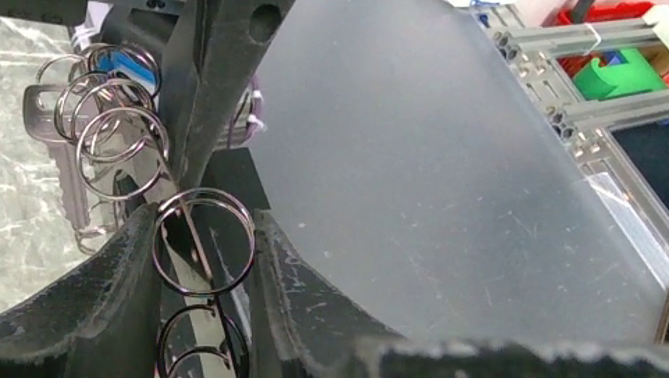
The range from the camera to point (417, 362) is 3.5 cm.
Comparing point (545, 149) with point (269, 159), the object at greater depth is point (545, 149).
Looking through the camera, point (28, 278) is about 42.4 cm away.
